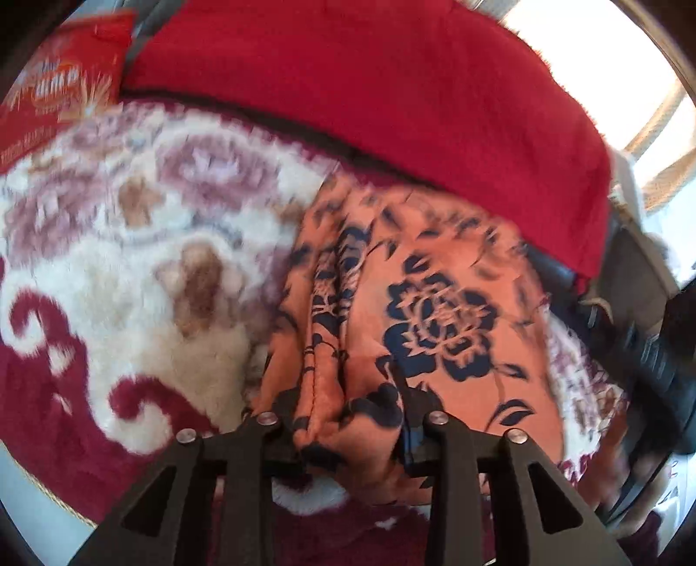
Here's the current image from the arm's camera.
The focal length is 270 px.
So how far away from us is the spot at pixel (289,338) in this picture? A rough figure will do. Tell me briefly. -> Maybe 15 centimeters.
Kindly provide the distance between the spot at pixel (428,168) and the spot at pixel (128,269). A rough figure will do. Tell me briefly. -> Close to 51 centimeters.
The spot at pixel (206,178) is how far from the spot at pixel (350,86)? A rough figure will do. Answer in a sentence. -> They're about 31 centimeters apart.
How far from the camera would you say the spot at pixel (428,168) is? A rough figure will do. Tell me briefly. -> Looks like 46 centimeters.
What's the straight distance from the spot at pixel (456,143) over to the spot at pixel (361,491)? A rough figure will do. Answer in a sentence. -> They're about 55 centimeters apart.
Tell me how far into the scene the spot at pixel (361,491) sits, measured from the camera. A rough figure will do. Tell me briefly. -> Roughly 8 centimeters from the viewpoint.
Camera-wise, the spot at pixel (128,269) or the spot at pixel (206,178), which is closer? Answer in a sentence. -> I'd say the spot at pixel (128,269).
